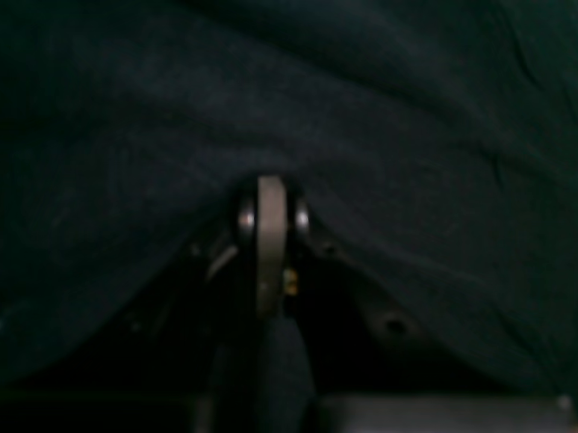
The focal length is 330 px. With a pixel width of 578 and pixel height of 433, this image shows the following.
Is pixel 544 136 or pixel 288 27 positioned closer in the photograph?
pixel 288 27

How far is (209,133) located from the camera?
0.364 feet

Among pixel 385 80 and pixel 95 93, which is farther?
pixel 385 80

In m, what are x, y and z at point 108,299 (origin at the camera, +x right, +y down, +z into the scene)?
(-0.057, 0.026, 0.098)

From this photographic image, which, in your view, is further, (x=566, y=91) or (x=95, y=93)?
(x=566, y=91)

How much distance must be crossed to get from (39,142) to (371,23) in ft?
0.411

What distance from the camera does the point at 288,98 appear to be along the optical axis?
0.403 feet

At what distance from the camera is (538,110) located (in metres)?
0.179

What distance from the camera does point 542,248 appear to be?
18.8cm

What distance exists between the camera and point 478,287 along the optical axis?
169 millimetres

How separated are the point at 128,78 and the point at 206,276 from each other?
6.8cm

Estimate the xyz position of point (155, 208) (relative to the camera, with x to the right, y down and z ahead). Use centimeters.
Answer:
(-4.3, -0.2, 10.2)

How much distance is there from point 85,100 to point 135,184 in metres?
0.029

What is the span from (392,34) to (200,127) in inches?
3.47

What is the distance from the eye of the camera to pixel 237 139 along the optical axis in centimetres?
11.5

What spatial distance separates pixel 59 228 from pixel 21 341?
0.036 m

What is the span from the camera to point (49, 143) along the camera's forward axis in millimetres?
91

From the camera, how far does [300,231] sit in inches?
3.78

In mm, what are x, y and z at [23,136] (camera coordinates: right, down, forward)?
(-77, -23, 88)

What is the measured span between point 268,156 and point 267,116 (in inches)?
0.55

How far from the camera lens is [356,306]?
69 mm
